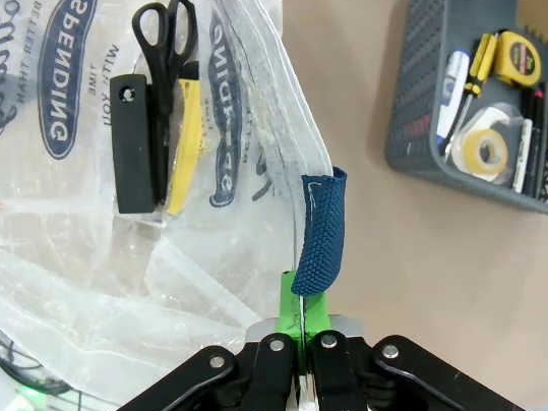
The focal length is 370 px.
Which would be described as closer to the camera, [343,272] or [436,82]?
[436,82]

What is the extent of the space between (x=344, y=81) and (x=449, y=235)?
195mm

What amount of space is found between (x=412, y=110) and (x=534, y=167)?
0.21m

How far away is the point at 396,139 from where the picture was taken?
1.034 feet

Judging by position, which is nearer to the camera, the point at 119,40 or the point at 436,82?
the point at 436,82

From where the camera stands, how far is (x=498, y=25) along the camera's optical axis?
0.35 m

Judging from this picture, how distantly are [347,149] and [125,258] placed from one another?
0.23 m

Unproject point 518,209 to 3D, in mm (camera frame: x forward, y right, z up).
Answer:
(364, 285, -3)

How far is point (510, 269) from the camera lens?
36.7 cm

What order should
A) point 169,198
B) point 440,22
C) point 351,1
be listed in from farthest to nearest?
point 351,1 > point 169,198 > point 440,22

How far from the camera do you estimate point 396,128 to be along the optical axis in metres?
0.32

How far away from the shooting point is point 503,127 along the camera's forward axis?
35.6cm

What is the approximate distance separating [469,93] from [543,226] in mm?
191

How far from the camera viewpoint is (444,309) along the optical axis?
0.36 m

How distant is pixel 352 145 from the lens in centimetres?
35.1

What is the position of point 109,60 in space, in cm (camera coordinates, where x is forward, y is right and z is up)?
(31.2, -15.9, 14.1)

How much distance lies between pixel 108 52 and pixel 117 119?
0.10 metres

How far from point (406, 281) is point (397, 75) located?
21.3 cm

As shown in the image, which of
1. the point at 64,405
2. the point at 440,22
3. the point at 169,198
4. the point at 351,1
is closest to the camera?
the point at 440,22

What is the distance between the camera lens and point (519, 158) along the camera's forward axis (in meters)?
0.35

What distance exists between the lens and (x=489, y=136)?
1.163 ft

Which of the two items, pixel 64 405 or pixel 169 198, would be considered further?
pixel 64 405

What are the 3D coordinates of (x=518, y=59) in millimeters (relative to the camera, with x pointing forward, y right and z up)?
(331, 279, 168)
